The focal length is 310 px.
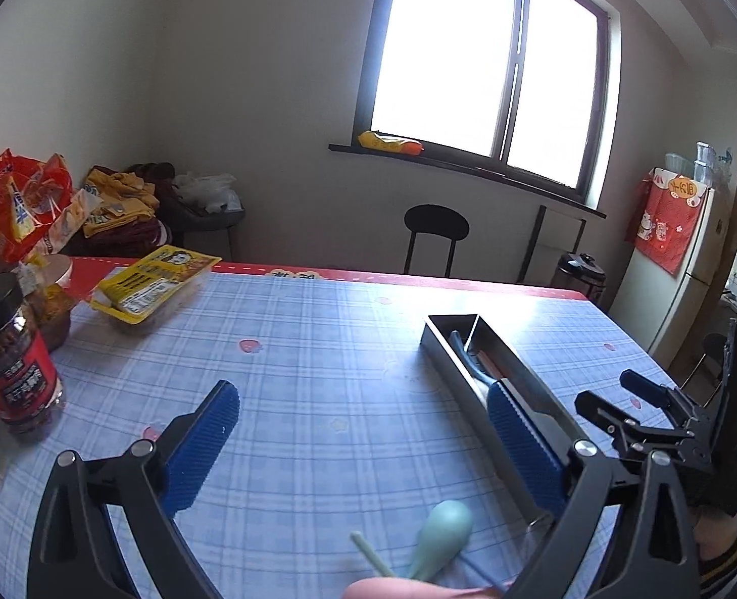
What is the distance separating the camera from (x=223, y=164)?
1032mm

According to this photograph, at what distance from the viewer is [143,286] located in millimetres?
331

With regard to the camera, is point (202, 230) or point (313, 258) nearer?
point (202, 230)

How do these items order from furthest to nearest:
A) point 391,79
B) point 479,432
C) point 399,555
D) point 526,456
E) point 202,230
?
point 391,79, point 202,230, point 479,432, point 399,555, point 526,456

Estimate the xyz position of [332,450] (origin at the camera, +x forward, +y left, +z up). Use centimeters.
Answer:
(24.5, 3.1, -13.0)

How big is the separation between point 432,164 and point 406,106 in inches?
11.90

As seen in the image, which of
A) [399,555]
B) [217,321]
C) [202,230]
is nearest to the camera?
[399,555]

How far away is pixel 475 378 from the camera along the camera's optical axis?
333 mm

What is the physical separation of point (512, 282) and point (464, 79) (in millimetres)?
1053

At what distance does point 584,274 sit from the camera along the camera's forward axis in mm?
1139

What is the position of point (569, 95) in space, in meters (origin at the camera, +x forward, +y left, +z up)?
(1.174, -1.117, 1.124)

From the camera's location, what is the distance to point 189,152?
3.199 ft

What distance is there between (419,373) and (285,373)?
0.495ft

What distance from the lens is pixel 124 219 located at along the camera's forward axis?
564mm

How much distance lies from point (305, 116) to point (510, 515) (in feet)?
4.10

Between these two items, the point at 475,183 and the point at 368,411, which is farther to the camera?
the point at 475,183

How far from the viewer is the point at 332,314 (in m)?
0.43

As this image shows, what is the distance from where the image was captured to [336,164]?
1.12m

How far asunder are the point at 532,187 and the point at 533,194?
0.04 m

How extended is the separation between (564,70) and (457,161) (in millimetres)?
937

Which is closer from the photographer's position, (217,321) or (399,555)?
(399,555)

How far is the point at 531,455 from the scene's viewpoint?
0.07 metres

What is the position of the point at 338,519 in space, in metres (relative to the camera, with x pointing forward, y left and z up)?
(0.188, 0.021, -0.163)
